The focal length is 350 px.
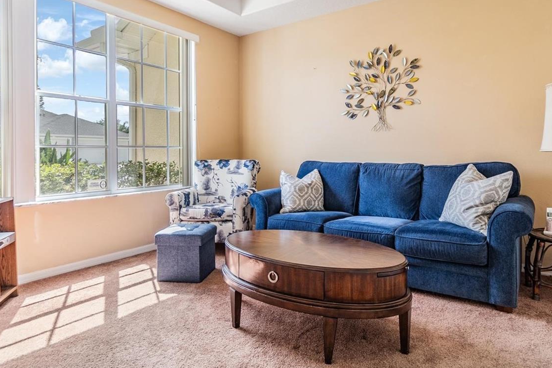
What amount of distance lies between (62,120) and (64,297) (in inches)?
62.6

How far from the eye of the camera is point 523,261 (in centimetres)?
289

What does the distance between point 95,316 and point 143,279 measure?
0.66m

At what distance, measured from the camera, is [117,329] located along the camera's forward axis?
225cm

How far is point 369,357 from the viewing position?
71.4 inches

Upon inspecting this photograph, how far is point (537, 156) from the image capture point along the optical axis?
2.83m

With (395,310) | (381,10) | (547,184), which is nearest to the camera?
(395,310)

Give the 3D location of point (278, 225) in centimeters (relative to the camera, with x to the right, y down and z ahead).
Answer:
(4, 37, 327)

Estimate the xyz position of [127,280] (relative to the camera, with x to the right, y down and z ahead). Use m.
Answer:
(-1.21, 0.79, 3.09)

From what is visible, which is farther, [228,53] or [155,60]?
[228,53]

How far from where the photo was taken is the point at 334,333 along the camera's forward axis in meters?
1.76

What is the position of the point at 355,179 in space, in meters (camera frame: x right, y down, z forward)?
(0.83, -0.05, 3.54)

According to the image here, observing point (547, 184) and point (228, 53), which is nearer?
point (547, 184)

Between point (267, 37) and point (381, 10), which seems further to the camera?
point (267, 37)

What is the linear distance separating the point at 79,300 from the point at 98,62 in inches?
87.8

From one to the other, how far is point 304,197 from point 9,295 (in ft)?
7.84

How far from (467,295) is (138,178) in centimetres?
336

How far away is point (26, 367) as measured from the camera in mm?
1901

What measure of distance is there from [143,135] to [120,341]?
2.44 m

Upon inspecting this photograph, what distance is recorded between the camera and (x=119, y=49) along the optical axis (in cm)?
371

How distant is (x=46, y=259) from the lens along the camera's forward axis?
3.25 metres

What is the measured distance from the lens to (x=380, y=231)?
8.83 feet

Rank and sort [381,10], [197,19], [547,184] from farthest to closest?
[197,19]
[381,10]
[547,184]
